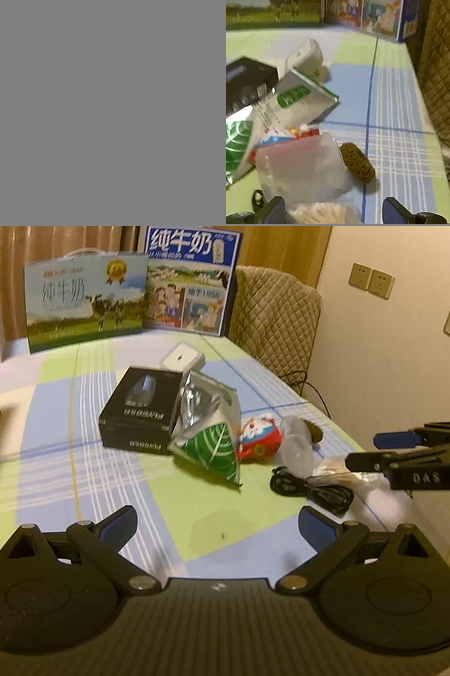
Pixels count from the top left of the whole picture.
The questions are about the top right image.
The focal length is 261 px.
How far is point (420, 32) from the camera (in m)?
0.606
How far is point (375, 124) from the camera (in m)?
0.338
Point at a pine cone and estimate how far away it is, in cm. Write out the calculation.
Position in the image: (356, 165)
Opposite edges: (344, 143), (370, 182)
Span in pixels = sqrt((370 - 344)**2 + (182 - 143)**2) = 47 px
True span ~ 4.5 cm
Distance = focal length * true span / span in pixels = 261 * 4.5 / 47 = 25.0 cm
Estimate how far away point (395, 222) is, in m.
0.108
